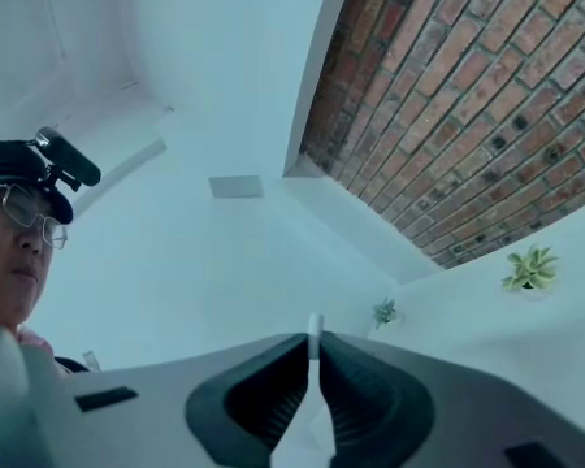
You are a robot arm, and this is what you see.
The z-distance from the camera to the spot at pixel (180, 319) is 0.660 m.
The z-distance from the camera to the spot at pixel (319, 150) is 0.772 m.
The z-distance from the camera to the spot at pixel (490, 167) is 0.363 m.
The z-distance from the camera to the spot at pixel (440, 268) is 0.719 m.
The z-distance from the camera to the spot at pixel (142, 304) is 0.655 m.
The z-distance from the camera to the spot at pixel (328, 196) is 0.804 m.
